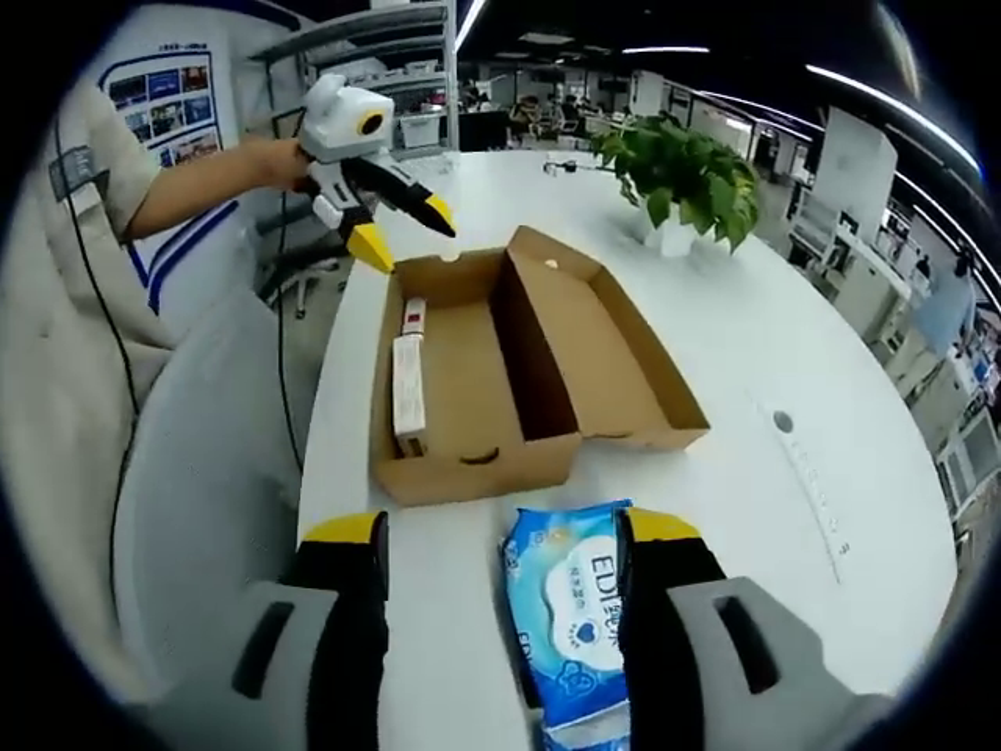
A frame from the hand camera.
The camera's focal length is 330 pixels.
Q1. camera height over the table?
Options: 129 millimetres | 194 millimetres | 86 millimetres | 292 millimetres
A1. 292 millimetres

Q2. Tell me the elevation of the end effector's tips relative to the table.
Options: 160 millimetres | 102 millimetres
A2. 160 millimetres

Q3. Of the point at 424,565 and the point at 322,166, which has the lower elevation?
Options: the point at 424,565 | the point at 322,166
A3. the point at 424,565

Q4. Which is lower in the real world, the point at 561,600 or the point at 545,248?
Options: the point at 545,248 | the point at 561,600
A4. the point at 561,600

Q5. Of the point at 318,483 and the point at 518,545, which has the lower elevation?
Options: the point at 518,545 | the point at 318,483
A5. the point at 318,483

